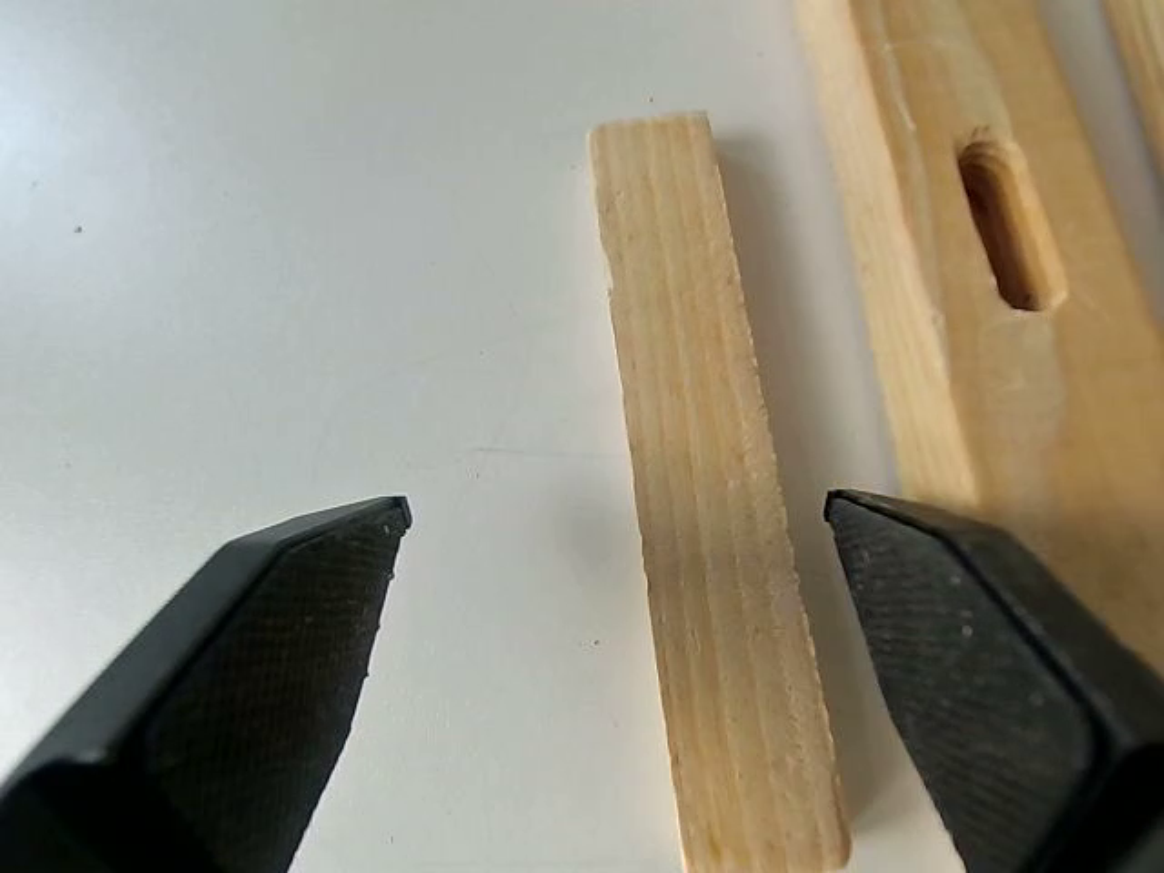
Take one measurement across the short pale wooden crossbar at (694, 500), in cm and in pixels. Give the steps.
Physical span ≈ 2.8 cm
Opposite edges: (637, 509), (781, 489)
Apparent span = √((781 - 637)² + (509 - 489)²) = 145 px
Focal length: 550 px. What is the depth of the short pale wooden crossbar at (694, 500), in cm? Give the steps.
Depth = focal length × physical span / apparent span = 550 × 2.8 / 145 = 10.6 cm
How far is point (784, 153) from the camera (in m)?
0.14
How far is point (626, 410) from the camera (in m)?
0.11
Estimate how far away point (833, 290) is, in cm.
12.7
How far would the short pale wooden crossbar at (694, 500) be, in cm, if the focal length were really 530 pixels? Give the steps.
Depth = focal length × physical span / apparent span = 530 × 2.8 / 145 = 10.2 cm
